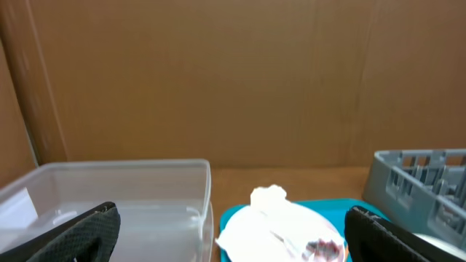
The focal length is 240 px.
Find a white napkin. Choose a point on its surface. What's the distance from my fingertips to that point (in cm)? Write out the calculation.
Where the fingertips would meet: pixel (231, 215), depth ≈ 9.5 cm
White napkin: pixel (274, 217), depth ≈ 40.4 cm
Ahead = object depth - fingertip depth = 40.4 - 9.5 = 30.9 cm
Right of the fingertips ≈ 7.0 cm
Down from the fingertips ≈ 11.2 cm
Straight-line distance = √(ahead² + right² + down²) = √(30.9² + 7.0² + 11.2²) = 33.6 cm
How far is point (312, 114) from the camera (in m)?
0.613
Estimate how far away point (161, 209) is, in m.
0.474
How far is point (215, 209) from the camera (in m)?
0.485
